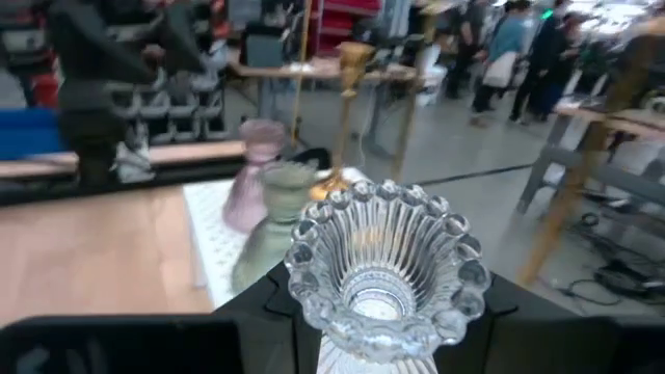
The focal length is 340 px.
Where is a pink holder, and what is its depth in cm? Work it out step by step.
Pixel: (262, 131)
Opposite edges: (238, 231), (265, 120)
Span in pixels = √((265 - 238)² + (231 - 120)²) = 114 px
Physical span ≈ 10.2 cm
Depth = focal length · physical span / span in pixels = 340 · 10.2 / 114 = 30.4 cm
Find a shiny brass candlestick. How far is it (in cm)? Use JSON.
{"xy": [356, 51], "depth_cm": 30.3}
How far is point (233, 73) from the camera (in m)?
2.075
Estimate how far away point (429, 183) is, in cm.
275.5
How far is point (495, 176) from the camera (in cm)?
307.1
